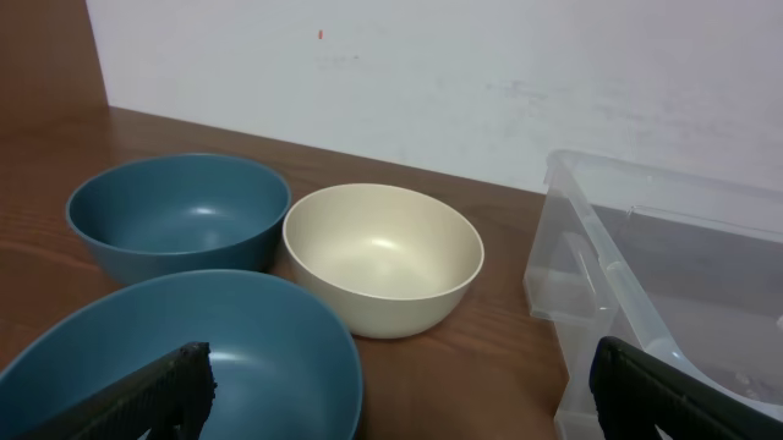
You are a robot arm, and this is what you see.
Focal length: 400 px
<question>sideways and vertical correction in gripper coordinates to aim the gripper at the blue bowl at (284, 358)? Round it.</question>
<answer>Left: 7 centimeters, then down: 13 centimeters</answer>
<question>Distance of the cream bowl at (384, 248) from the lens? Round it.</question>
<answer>41 centimeters</answer>
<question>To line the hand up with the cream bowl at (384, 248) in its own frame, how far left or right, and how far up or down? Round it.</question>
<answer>Left: 1 centimeter and down: 14 centimeters</answer>
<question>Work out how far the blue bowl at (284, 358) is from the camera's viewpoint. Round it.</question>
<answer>26 centimeters</answer>
